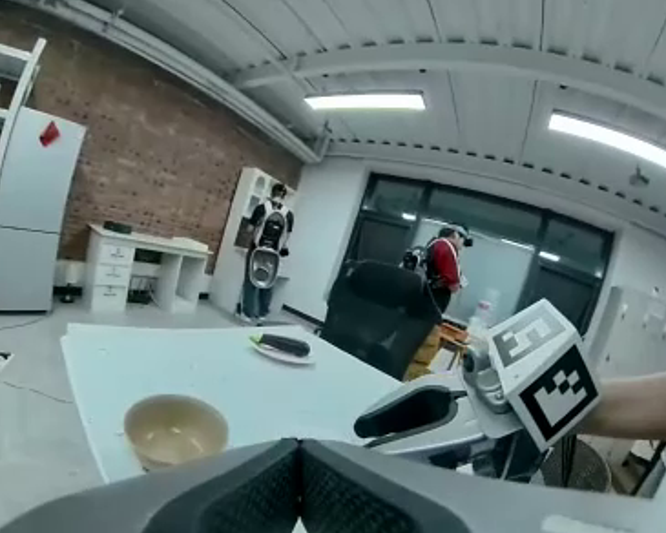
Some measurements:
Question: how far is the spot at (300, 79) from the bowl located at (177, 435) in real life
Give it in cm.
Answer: Around 329.0 cm.

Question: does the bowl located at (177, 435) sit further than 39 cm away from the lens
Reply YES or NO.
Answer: NO

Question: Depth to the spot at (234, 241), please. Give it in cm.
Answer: Around 343.5 cm.

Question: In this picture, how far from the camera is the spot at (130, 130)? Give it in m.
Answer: About 2.205 m.

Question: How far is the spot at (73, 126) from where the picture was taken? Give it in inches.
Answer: The spot at (73, 126) sits about 54.7 in away.

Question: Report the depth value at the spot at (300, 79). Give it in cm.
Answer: Approximately 269.8 cm.

